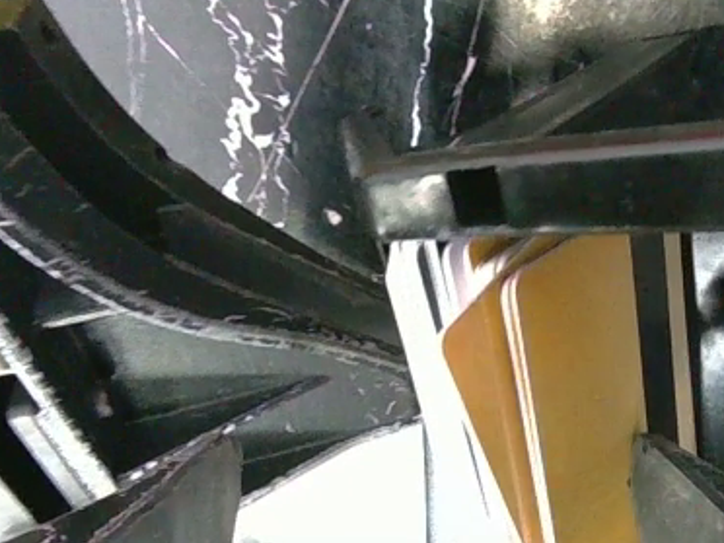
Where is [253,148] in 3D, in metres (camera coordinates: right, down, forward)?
(-0.029, -0.033, 0.218)

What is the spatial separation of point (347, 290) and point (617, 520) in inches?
3.19

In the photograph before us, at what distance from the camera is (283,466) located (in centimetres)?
17.7

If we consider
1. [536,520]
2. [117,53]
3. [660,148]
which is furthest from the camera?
[117,53]

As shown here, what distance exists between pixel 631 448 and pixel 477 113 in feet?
0.263

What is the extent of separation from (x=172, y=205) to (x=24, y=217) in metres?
0.050

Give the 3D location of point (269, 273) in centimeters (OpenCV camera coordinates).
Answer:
(-2.1, 0.1, 17.7)

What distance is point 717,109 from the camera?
0.142 metres

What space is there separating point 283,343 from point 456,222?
7.2 centimetres

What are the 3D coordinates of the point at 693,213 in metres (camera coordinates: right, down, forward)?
(0.033, -0.006, 0.074)

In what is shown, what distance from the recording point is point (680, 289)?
14.9cm

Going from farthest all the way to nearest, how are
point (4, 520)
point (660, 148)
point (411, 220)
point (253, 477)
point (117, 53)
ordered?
point (117, 53) > point (253, 477) > point (4, 520) > point (411, 220) > point (660, 148)

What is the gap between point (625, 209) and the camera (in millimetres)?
78

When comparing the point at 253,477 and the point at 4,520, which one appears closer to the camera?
the point at 4,520

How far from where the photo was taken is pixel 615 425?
0.451 ft

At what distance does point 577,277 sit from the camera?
4.85 inches

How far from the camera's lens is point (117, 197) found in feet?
0.560

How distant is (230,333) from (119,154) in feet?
0.153

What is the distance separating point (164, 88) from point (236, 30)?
0.036 m

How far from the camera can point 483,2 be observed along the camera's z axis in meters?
0.161

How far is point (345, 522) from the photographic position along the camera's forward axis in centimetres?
26.9

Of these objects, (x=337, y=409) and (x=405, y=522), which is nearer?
(x=337, y=409)

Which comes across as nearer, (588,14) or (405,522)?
(588,14)
